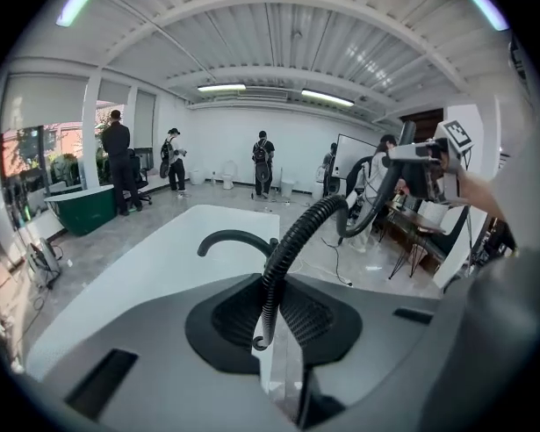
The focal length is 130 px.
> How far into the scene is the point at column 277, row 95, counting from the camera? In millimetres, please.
2574mm
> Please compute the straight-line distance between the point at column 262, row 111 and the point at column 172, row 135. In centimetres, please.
255.1cm
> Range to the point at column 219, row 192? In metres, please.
3.340m
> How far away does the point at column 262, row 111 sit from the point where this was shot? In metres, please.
3.207m
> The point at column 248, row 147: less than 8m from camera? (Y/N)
Y
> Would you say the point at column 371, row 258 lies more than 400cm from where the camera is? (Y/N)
N
